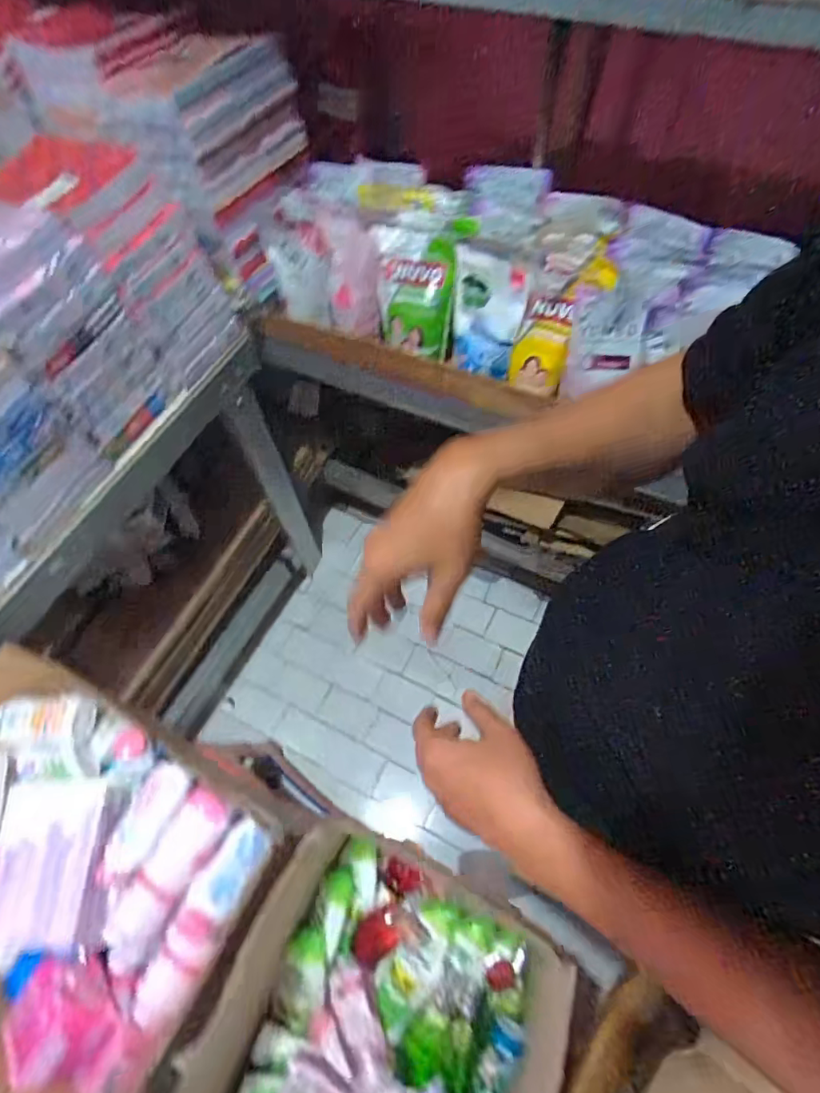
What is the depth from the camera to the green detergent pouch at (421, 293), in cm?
84.3
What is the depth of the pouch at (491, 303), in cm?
80.0
